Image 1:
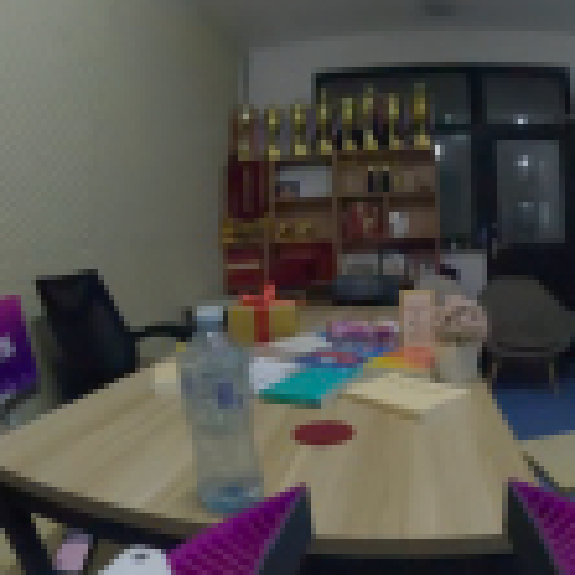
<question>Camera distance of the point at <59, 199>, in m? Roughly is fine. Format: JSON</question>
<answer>{"estimate_m": 2.1}</answer>
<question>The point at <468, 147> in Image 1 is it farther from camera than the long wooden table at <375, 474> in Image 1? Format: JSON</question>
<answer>{"estimate": true}</answer>
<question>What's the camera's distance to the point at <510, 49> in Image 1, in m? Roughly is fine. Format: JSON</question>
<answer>{"estimate_m": 3.4}</answer>
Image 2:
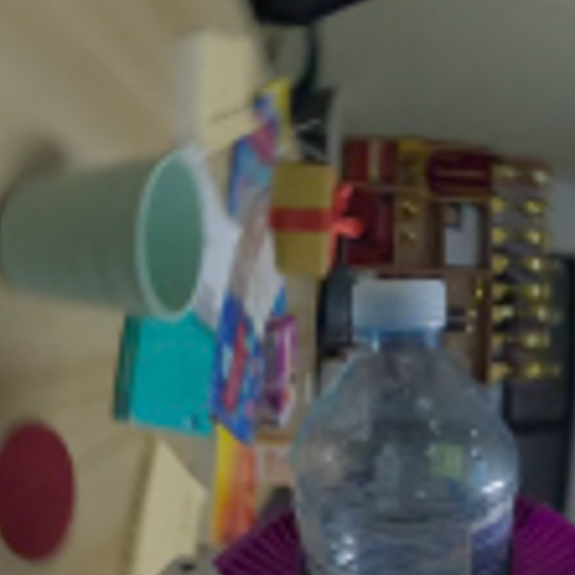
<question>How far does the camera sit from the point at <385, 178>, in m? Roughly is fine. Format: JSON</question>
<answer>{"estimate_m": 3.3}</answer>
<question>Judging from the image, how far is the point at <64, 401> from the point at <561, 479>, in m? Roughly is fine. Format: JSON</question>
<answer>{"estimate_m": 4.0}</answer>
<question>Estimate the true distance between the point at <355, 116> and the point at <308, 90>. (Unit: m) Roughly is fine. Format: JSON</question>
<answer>{"estimate_m": 1.6}</answer>
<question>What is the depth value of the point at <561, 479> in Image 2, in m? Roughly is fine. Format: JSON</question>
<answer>{"estimate_m": 3.1}</answer>
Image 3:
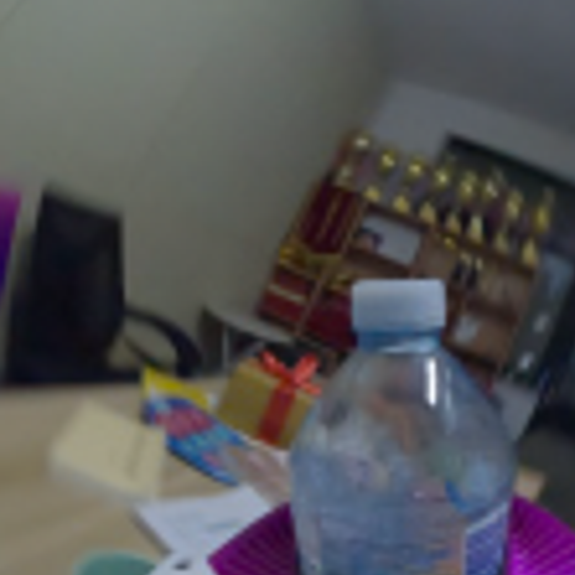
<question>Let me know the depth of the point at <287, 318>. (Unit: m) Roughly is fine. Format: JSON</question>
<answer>{"estimate_m": 3.5}</answer>
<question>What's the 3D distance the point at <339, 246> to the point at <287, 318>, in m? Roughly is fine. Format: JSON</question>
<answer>{"estimate_m": 0.7}</answer>
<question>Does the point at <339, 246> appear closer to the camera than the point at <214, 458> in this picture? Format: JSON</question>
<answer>{"estimate": false}</answer>
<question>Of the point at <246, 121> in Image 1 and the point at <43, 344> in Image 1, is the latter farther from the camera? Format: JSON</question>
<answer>{"estimate": false}</answer>
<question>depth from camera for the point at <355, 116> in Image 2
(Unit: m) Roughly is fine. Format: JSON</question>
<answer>{"estimate_m": 3.0}</answer>
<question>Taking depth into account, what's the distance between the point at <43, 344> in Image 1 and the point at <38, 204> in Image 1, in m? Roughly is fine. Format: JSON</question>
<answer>{"estimate_m": 0.7}</answer>
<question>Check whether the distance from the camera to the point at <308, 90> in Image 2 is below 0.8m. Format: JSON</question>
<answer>{"estimate": false}</answer>
